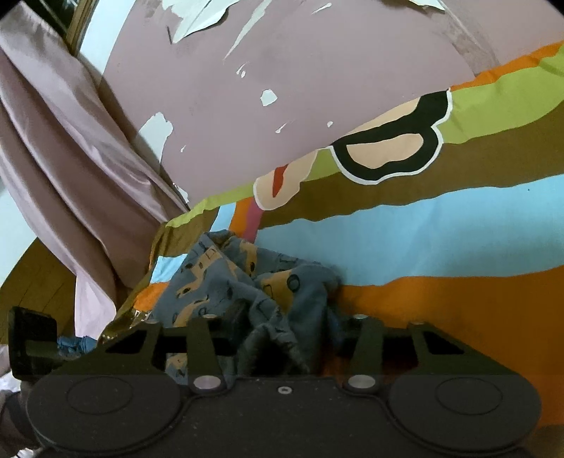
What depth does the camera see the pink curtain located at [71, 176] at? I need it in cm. Around 47.3 centimetres.
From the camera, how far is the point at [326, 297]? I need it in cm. 14.3 centimetres from the camera.
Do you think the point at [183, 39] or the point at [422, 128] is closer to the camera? Looks like the point at [422, 128].
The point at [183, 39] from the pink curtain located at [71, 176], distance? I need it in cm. approx 43.1 centimetres
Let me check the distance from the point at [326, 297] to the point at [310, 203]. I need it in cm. I'd say 14.2 centimetres.
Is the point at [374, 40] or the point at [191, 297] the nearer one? It looks like the point at [191, 297] is nearer.
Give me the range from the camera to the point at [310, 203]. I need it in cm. The depth is 26.6 centimetres.
